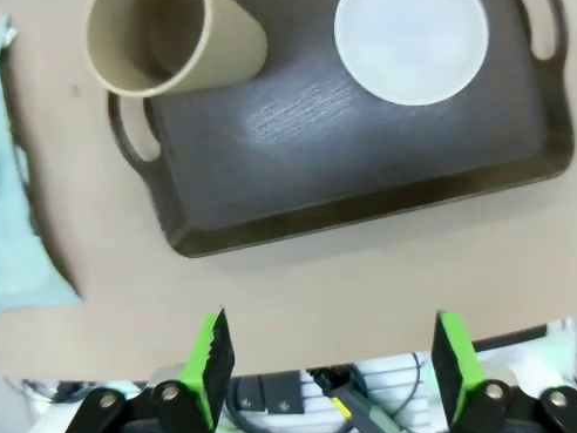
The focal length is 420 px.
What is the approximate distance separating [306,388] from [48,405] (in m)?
0.545

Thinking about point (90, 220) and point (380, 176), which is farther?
point (90, 220)

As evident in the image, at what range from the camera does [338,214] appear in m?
0.377

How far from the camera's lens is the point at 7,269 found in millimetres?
481

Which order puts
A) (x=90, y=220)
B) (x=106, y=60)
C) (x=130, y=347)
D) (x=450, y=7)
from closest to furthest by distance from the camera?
(x=106, y=60) → (x=450, y=7) → (x=90, y=220) → (x=130, y=347)

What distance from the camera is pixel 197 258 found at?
1.432 feet

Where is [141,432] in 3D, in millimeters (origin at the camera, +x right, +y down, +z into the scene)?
(-38, 54, 95)

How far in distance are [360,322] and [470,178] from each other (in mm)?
180

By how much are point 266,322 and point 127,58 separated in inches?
11.56

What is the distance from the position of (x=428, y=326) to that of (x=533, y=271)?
0.120m

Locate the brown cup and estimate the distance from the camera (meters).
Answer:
(170, 25), 0.371 meters

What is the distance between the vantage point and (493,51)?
1.060 feet

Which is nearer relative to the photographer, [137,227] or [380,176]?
[380,176]

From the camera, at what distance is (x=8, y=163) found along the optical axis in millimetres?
445

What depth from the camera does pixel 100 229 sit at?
45.3 centimetres

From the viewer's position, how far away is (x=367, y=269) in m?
0.404

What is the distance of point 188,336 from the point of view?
1.533 ft

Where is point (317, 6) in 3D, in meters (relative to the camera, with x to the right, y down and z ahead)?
(0.023, -0.184, 0.343)
